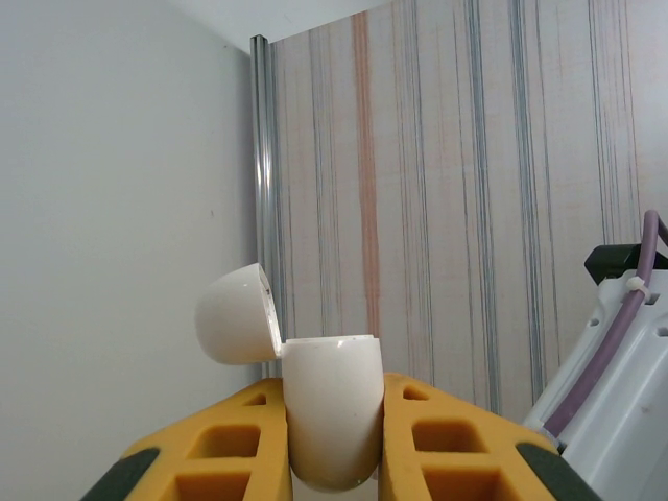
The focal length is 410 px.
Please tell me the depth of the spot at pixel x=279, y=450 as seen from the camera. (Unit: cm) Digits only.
6.7
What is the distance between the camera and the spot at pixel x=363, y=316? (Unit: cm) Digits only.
84.5
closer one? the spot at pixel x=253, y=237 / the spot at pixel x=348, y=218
spot at pixel x=348, y=218
